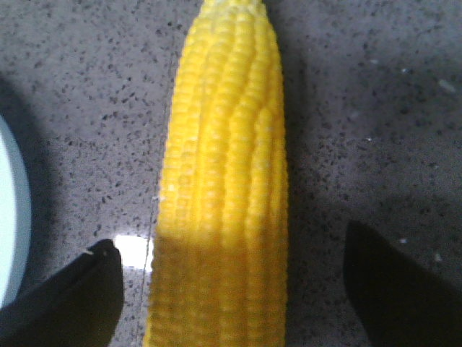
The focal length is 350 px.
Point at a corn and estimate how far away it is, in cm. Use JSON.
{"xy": [219, 294], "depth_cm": 11.2}
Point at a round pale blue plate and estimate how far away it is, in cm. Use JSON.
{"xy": [15, 198], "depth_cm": 16.6}
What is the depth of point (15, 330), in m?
0.07
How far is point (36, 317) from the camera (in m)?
0.07
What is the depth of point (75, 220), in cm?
17.9
